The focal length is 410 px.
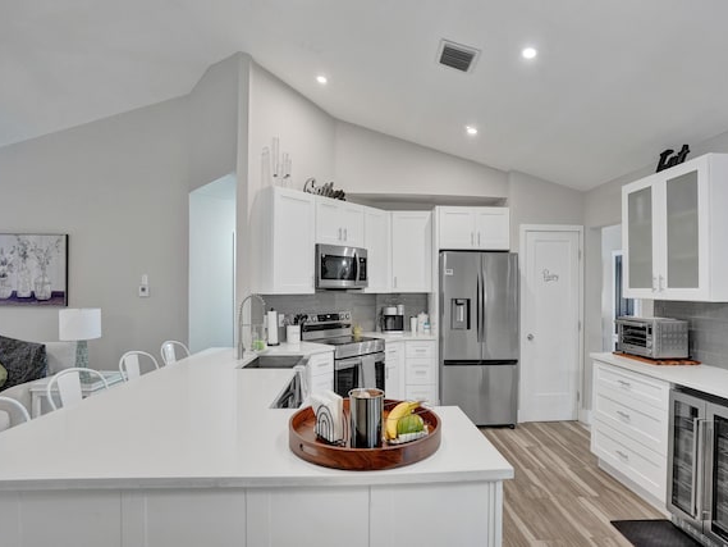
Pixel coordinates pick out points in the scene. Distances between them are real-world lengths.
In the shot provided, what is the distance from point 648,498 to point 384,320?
2785 mm

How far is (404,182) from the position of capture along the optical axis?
4618 millimetres

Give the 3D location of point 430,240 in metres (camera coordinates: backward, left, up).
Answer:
(-4.59, -0.74, 0.37)

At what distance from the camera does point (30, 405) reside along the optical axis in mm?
3376

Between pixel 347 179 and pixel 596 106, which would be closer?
pixel 596 106

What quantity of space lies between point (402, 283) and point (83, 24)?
3520 millimetres

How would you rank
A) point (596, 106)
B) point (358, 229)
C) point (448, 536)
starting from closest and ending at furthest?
point (448, 536) < point (596, 106) < point (358, 229)

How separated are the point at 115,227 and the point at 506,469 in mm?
4566

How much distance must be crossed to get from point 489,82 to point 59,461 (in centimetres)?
308

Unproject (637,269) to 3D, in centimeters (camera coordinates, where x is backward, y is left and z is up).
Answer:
(-307, -207, 3)

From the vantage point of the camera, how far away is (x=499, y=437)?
3993 mm

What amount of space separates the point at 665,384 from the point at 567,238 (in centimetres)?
226

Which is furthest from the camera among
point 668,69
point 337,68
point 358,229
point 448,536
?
point 358,229

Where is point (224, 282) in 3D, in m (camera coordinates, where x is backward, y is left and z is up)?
(-4.93, 1.64, -0.11)

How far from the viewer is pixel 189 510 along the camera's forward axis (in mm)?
1166

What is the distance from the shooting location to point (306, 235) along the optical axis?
147 inches

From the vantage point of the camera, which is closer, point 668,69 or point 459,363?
point 668,69

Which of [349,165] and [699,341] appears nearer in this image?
[699,341]

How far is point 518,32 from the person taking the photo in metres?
2.30

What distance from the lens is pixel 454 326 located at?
4265mm

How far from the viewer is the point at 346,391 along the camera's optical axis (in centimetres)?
374

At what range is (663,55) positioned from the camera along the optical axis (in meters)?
2.13

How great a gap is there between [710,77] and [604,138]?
3.31ft
